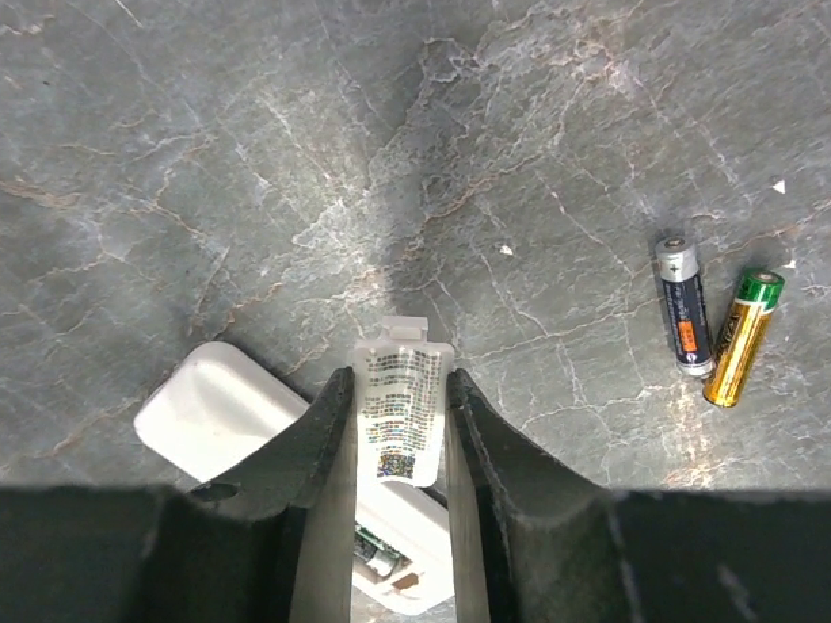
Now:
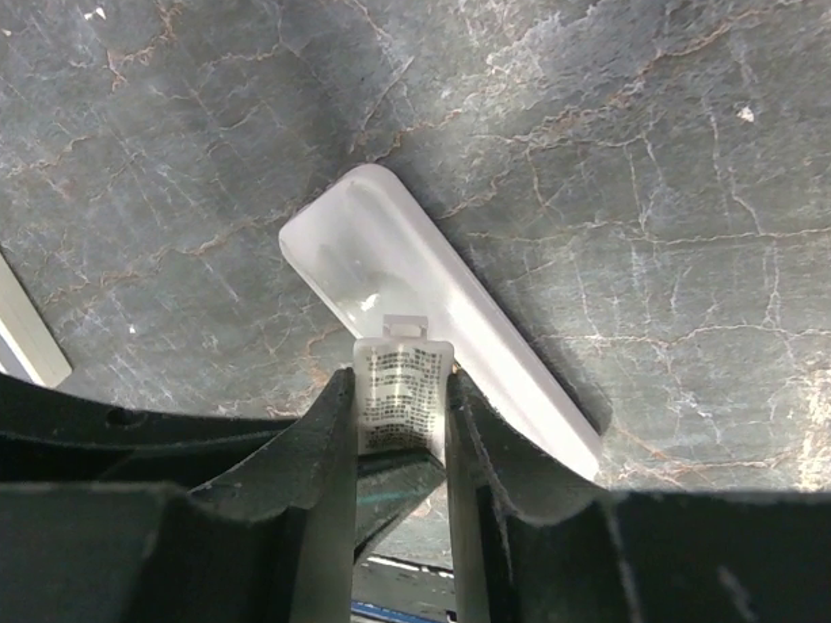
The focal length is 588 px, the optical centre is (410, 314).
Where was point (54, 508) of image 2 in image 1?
on the gripper
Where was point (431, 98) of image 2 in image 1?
[252, 277]
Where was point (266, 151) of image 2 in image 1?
[107, 346]
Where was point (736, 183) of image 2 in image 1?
[517, 301]
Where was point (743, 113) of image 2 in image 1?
[503, 249]
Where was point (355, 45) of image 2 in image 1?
[175, 245]
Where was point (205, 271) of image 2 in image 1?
[63, 471]
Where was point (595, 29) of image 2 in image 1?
[373, 206]
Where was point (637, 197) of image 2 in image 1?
[445, 325]
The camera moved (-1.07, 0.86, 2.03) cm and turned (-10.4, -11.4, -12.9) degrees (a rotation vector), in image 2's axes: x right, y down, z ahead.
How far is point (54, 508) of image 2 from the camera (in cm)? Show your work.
In image 1: it moves with the camera, so can't triangulate
Depth by eye: about 3.4 cm
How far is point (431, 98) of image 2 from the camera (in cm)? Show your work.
In image 1: (252, 277)
Lens distortion: small
With the camera's turn undone = (252, 277) rotated by (10.4, 11.4, 12.9) degrees = (393, 149)
Shift in y = 149 - 98 = 51 px
Pixels from centre = 149 - 314 = -165 px
Depth = (focal length * move down - pixels from centre * move ahead) / shift = (588 * 0.86 - (-165) * 2.03) / 51 = (505.68 - (-334.95)) / 51 = 840.63 / 51 = 16.5 cm
